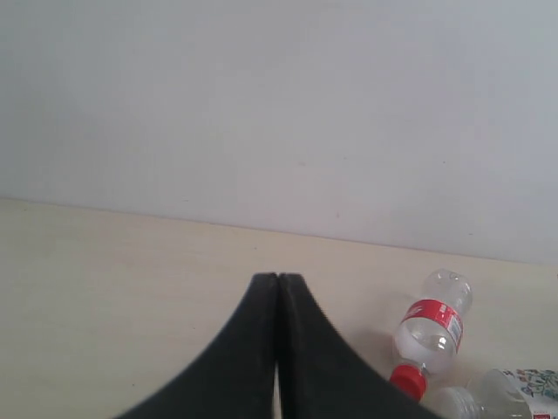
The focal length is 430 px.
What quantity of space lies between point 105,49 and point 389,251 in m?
0.524

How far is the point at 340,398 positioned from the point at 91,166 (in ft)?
2.132

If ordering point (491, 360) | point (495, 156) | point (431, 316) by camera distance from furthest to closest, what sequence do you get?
point (495, 156) > point (491, 360) > point (431, 316)

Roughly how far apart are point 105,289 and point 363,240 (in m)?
0.412

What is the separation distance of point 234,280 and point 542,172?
0.513m

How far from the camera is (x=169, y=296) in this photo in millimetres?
505

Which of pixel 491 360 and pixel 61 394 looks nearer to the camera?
pixel 61 394

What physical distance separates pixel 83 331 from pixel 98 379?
67 mm

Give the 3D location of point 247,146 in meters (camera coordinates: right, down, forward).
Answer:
(-0.045, -0.066, 0.639)

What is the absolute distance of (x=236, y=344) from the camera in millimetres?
80

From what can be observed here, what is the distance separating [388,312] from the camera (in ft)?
1.799

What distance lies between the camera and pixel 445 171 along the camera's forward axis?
0.676 m

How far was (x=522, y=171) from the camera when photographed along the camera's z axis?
26.86 inches

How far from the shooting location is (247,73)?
590 mm

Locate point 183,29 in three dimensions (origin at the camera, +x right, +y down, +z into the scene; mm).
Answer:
(-122, -209, 561)

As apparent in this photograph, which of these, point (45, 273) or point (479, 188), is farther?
point (479, 188)

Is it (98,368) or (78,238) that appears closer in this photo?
(98,368)

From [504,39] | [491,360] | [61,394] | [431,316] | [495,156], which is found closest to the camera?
[61,394]

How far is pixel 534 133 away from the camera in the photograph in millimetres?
655

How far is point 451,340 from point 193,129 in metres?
0.425

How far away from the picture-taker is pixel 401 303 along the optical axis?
573 mm

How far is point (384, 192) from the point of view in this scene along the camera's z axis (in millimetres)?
687

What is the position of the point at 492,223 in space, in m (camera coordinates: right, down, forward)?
(0.358, 0.055, 0.722)
